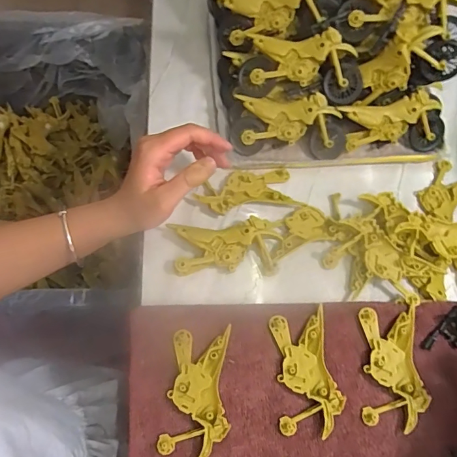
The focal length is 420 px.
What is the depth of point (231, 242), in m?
0.38
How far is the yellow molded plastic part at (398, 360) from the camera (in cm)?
35.8
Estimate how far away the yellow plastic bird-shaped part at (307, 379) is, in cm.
35.4
